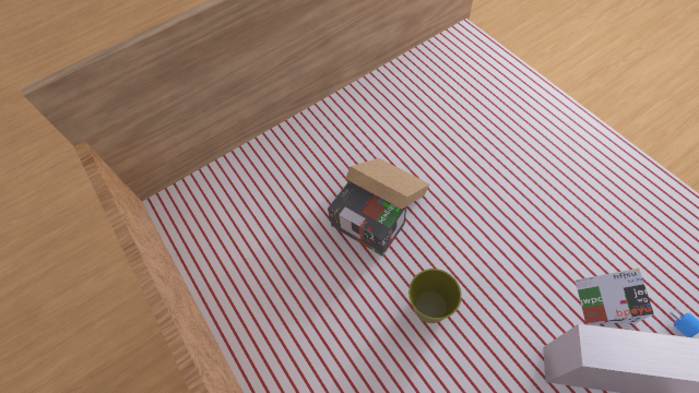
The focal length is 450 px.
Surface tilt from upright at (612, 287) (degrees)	55
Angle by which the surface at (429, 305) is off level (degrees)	0
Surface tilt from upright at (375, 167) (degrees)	46
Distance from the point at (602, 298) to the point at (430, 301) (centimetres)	30.8
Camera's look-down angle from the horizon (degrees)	60
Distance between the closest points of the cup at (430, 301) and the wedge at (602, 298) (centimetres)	24.2
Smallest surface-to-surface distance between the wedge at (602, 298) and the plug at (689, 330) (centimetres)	5.3
